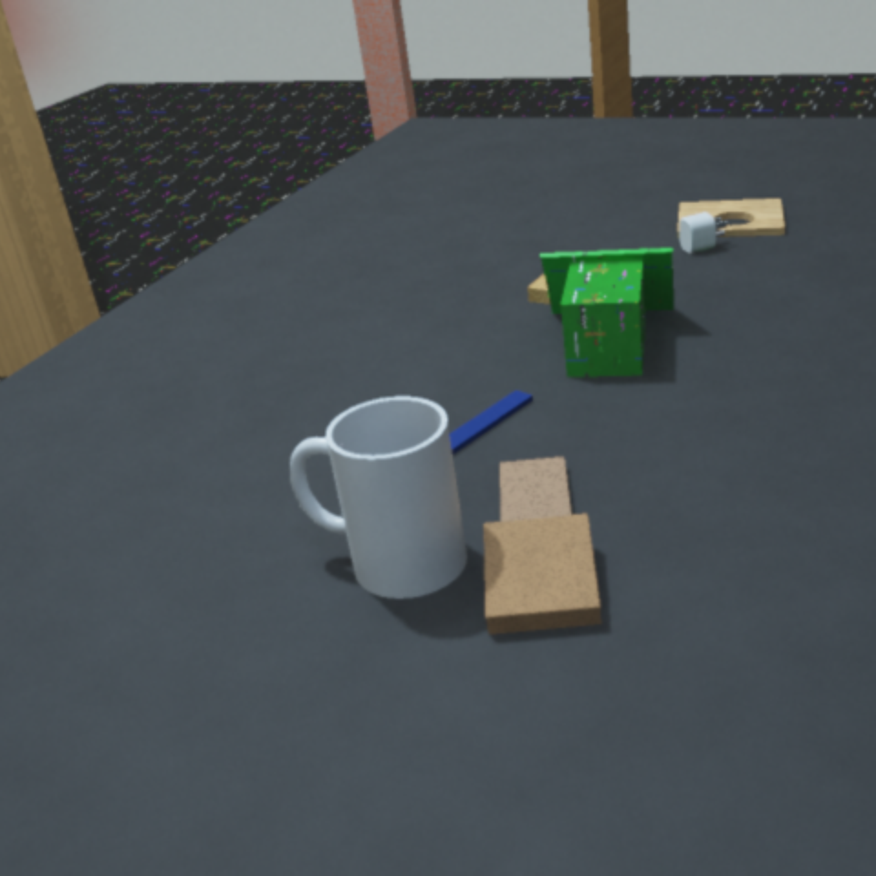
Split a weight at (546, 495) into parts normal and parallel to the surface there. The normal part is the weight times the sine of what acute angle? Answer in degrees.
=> 90
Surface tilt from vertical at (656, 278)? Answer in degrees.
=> 30
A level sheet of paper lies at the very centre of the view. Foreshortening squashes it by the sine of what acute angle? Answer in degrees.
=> 30
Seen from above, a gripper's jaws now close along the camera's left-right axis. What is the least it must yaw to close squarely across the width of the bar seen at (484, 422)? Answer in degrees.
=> 47
